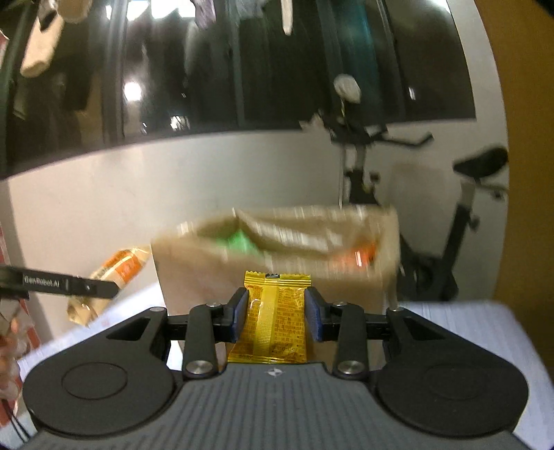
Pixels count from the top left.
Prompt: Where along the depth axis is point <196, 321>, counting from the camera (cm)?
Response: 8.2 centimeters.

Prompt: Where along the depth axis is point <165, 110>, counting from the camera (cm)?
Response: 129.5 centimeters.

Prompt: Where along the depth axis is point <81, 223>, counting from the camera (cm)?
Response: 102.9 centimeters.

